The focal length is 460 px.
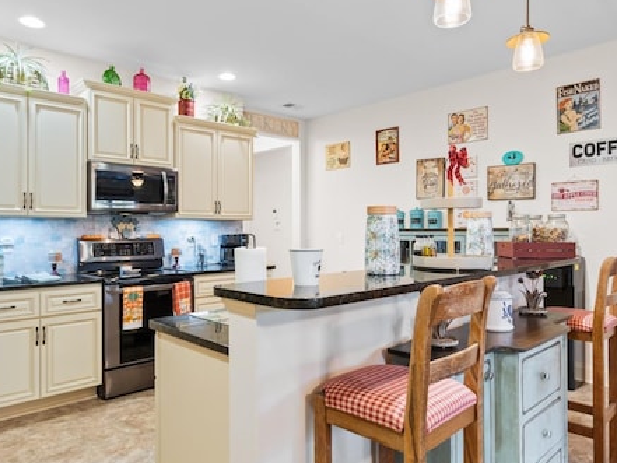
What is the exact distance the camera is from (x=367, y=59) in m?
4.03

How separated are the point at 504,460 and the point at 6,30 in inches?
159

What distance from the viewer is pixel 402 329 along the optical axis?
1843 millimetres

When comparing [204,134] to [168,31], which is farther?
[204,134]

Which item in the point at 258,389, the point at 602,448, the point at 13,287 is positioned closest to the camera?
the point at 258,389

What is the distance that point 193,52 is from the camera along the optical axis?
378 centimetres

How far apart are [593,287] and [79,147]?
4.31 m

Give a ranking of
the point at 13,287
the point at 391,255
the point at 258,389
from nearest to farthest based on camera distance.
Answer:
1. the point at 258,389
2. the point at 391,255
3. the point at 13,287

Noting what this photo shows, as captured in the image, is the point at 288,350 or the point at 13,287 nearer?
the point at 288,350

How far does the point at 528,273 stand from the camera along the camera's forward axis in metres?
2.49

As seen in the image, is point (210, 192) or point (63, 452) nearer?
point (63, 452)

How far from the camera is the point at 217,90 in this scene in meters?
4.81

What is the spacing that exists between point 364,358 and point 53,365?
254 centimetres

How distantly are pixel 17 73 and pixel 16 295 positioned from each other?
1.60m

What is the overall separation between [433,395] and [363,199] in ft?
14.1

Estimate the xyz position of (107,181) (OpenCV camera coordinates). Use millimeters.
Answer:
(-1638, -408, 3655)

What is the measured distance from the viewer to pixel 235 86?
184 inches

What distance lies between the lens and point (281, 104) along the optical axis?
5361 mm

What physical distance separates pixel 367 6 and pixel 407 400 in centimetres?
269

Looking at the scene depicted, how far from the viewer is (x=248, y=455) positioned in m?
1.34

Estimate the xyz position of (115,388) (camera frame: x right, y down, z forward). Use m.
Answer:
(-1.48, 1.20, 3.44)

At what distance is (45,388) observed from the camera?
10.2 ft

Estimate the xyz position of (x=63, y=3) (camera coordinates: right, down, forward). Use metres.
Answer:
(-1.59, -1.48, 2.92)
